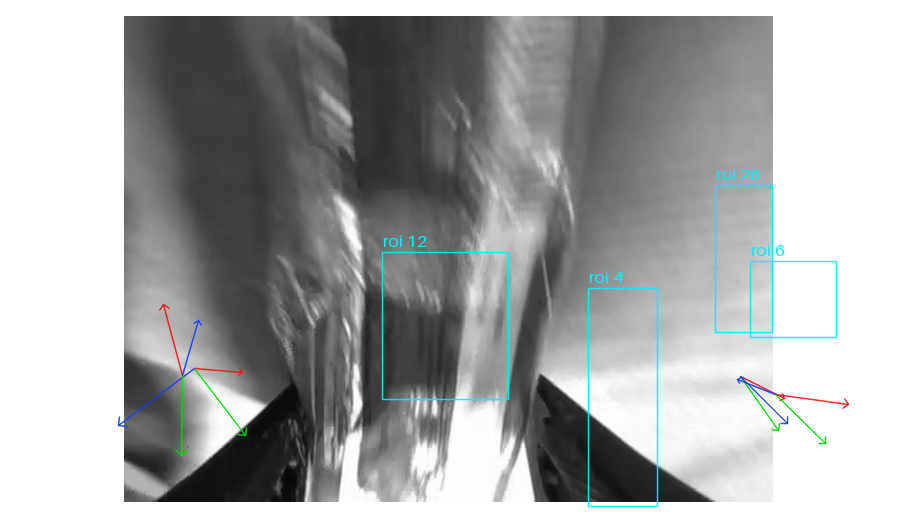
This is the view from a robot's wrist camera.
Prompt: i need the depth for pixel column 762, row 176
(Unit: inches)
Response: 3.3 in

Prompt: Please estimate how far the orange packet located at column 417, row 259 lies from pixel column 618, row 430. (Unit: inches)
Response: 2.8 in

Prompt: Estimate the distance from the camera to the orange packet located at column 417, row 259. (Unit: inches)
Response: 3.1 in

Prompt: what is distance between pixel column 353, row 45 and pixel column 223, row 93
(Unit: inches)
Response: 0.8 in

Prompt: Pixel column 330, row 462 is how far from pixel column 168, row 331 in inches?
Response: 1.7 in

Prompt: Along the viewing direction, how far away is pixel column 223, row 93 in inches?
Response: 2.5 in

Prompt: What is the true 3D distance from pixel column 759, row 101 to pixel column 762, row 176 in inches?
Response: 0.5 in

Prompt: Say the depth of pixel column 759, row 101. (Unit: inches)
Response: 3.1 in

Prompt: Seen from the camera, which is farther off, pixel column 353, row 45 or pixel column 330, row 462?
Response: pixel column 330, row 462

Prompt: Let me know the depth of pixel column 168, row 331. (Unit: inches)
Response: 3.2 in

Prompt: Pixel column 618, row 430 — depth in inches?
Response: 4.5 in

